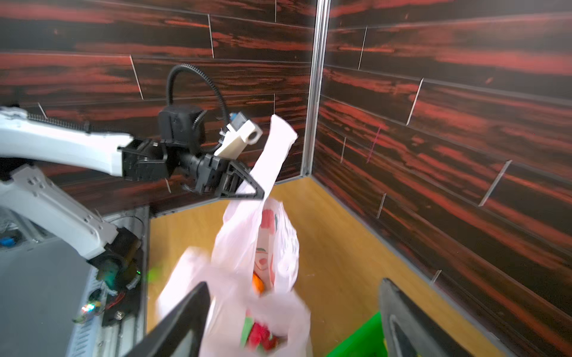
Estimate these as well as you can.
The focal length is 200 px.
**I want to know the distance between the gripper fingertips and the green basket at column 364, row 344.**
418 millimetres.

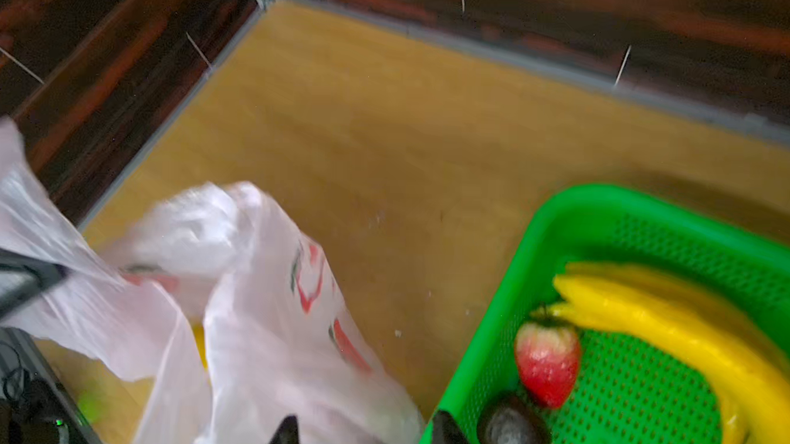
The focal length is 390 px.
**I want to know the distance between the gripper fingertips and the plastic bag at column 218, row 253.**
200 millimetres.

